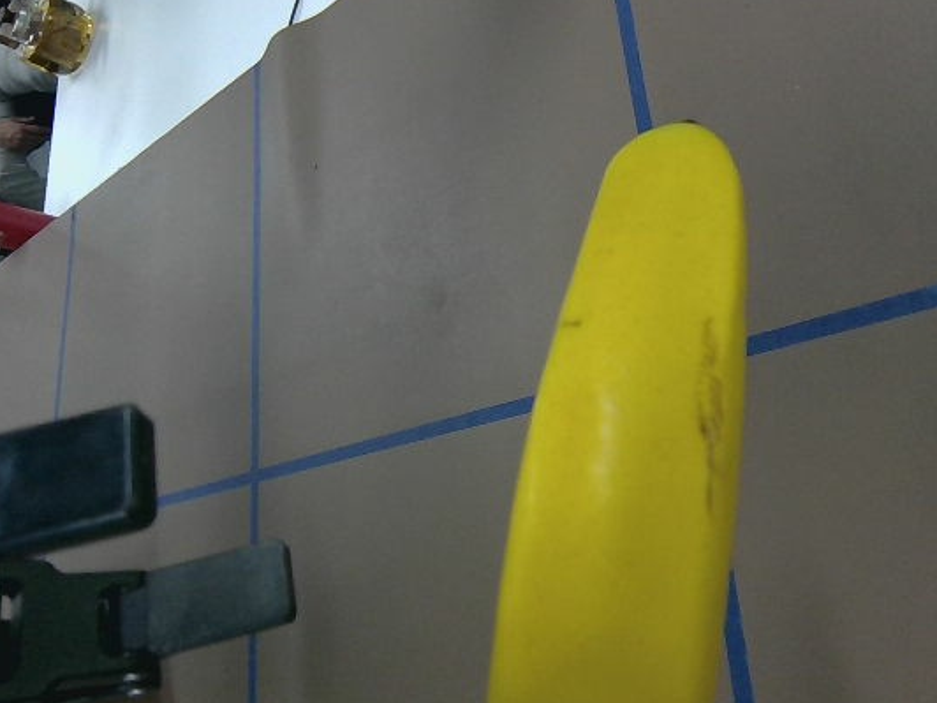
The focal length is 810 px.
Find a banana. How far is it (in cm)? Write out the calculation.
Position in the image: (626, 499)
Opposite edges: (530, 423), (740, 446)
Size in pixels = √((740 - 530)² + (446 - 423)²) = 211 px
True size ≈ 3.8 cm
Depth = focal length · true size / size in pixels = 810 · 3.8 / 211 = 14.6 cm
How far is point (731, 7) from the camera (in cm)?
45.6
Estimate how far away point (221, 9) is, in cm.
109.7
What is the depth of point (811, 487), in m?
0.38
